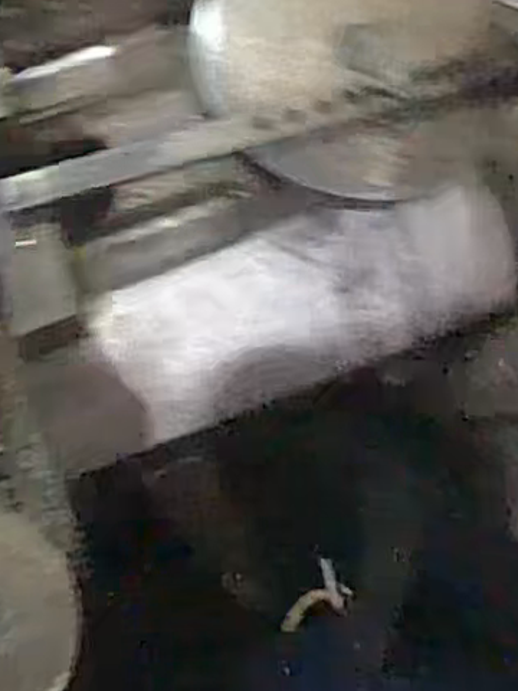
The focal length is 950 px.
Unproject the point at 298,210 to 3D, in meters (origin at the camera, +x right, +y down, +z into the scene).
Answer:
(0.026, -0.089, 0.625)

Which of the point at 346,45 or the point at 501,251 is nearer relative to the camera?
the point at 346,45

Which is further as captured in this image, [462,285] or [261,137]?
[462,285]

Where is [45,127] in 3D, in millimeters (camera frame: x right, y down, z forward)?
(-132, -134, 568)

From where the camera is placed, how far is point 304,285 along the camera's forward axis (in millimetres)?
657

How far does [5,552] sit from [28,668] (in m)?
0.054

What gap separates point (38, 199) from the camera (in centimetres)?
53.6

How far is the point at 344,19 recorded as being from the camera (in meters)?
0.577

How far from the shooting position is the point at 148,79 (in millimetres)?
591

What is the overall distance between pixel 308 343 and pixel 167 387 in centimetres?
10.5

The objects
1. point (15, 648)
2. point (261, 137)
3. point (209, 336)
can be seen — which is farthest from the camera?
point (209, 336)

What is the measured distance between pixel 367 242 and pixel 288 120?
0.133 metres

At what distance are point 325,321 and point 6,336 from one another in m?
0.247

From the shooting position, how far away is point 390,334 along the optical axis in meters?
0.689

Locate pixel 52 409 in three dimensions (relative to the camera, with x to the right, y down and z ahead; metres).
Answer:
(-0.118, 0.036, 0.542)

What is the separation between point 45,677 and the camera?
0.462 metres

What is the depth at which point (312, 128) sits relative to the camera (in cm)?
54.5

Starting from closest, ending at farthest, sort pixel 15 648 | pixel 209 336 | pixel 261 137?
pixel 15 648 < pixel 261 137 < pixel 209 336

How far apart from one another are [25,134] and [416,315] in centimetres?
30.0

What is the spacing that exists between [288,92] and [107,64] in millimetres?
119

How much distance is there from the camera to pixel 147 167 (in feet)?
1.784

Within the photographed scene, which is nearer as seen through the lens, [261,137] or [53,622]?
[53,622]

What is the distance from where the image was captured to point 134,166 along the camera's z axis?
0.542 metres
